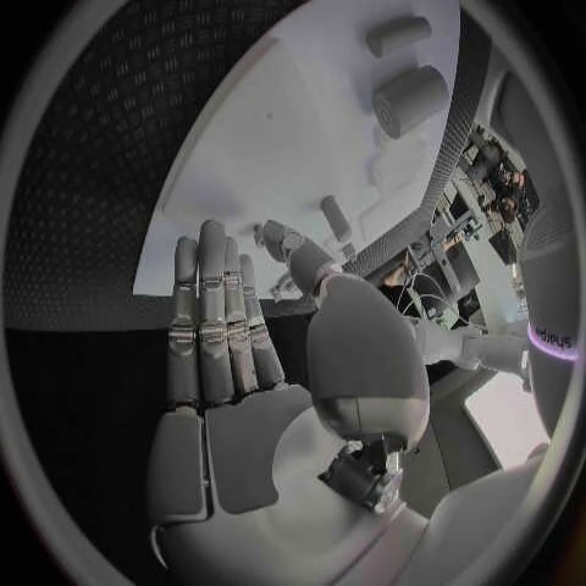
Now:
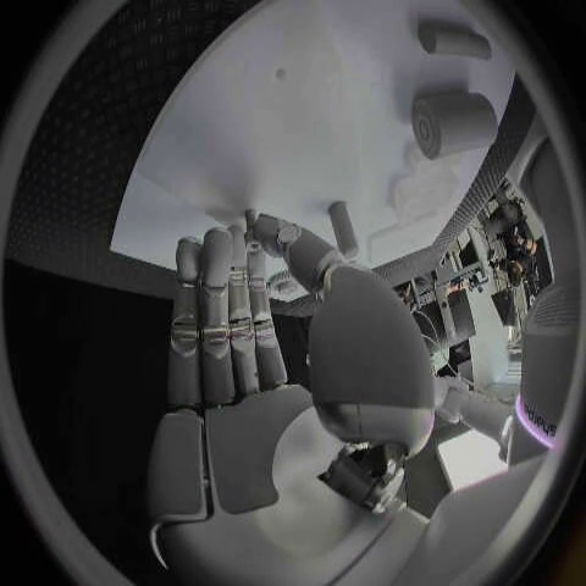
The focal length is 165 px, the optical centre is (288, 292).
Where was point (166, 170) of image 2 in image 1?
[182, 208]
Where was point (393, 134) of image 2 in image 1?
[362, 126]
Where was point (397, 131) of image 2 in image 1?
[364, 122]
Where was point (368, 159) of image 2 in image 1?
[344, 153]
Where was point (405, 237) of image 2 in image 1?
[392, 208]
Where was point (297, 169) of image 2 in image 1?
[289, 180]
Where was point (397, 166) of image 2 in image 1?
[370, 150]
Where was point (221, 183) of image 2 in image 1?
[229, 208]
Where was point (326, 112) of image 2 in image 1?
[306, 129]
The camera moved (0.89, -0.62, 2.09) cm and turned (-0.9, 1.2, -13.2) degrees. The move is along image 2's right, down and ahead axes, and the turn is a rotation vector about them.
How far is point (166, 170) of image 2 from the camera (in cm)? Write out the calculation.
Match in image 1: (182, 208)
Lens distortion: too large to triangulate
Depth: about 6.9 cm
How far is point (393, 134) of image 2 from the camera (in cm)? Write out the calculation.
Match in image 1: (362, 126)
Lens distortion: too large to triangulate
Depth: about 8.1 cm
